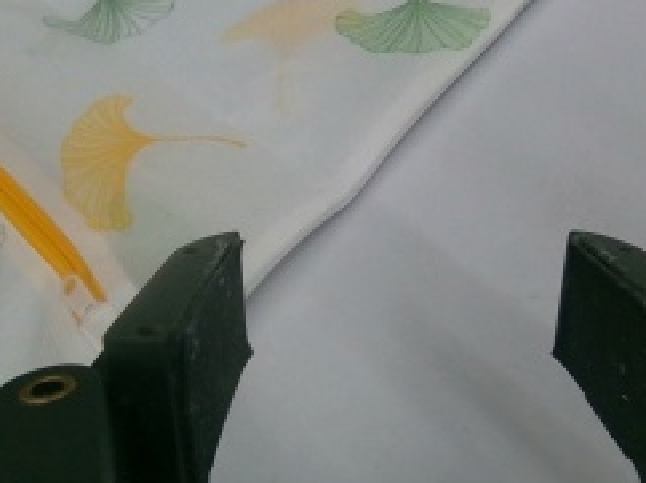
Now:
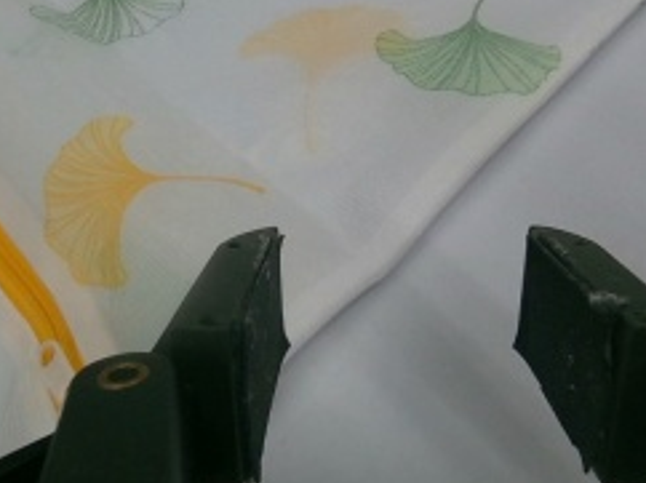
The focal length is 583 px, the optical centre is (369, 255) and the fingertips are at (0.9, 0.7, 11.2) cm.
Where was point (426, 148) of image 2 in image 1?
[378, 100]
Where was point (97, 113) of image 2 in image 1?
[102, 95]
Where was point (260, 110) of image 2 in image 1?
[239, 83]
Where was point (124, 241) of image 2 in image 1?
[129, 191]
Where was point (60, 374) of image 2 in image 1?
[82, 299]
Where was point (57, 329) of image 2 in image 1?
[76, 266]
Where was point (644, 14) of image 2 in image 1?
out of view
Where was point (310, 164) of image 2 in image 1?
[282, 121]
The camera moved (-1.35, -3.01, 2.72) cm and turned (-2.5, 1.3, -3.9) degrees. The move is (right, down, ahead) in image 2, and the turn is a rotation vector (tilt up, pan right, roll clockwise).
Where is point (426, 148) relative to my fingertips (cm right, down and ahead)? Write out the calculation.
In image 1: (378, 100)
Lens distortion: small
Corrected for the turn = (378, 100) rotated by (2.5, -1.3, 3.9) degrees = (376, 73)
Shift in y = 73 − 148 = -75 px
Pixels from centre = 73 − 255 = -182 px
Depth = (focal length × move down − pixels from centre × move ahead) ÷ shift = (583 × (-3.01) − (-182) × 2.72) ÷ (-75) = (-1754.83 − (-495.04)) ÷ (-75) = -1259.79 ÷ (-75) = 16.8 cm
Right of the camera = (x − centre x) × depth ÷ focal length = (426 − 369) × 16.8 ÷ 583 = 1.6 cm
Down from the camera = (y − centre y) × depth ÷ focal length = (148 − 255) × 16.8 ÷ 583 = -3.1 cm
Offset = (right, down, depth) − fingertips = (1.6, -3.1, 16.8) − (0.9, 0.7, 11.2) = (0.7, -3.8, 5.6) cm
Between the fingers? no
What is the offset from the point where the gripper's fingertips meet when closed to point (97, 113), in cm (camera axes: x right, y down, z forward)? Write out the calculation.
In image 1: (102, 95)
Lens distortion: small
Corrected for the turn = (102, 95) rotated by (2.5, -1.3, 3.9) degrees = (95, 47)
Shift in y = 47 − 113 = -66 px
Pixels from centre = 47 − 255 = -208 px
Depth = (focal length × move down − pixels from centre × move ahead) ÷ shift = (583 × (-3.01) − (-208) × 2.72) ÷ (-66) = (-1754.83 − (-565.76)) ÷ (-66) = -1189.07 ÷ (-66) = 18.0 cm
Right of the camera = (x − centre x) × depth ÷ focal length = (97 − 369) × 18.0 ÷ 583 = -8.4 cm
Down from the camera = (y − centre y) × depth ÷ focal length = (113 − 255) × 18.0 ÷ 583 = -4.4 cm
Offset = (right, down, depth) − fingertips = (-8.4, -4.4, 18.0) − (0.9, 0.7, 11.2) = (-9.3, -5.1, 6.8) cm
Between the fingers? no
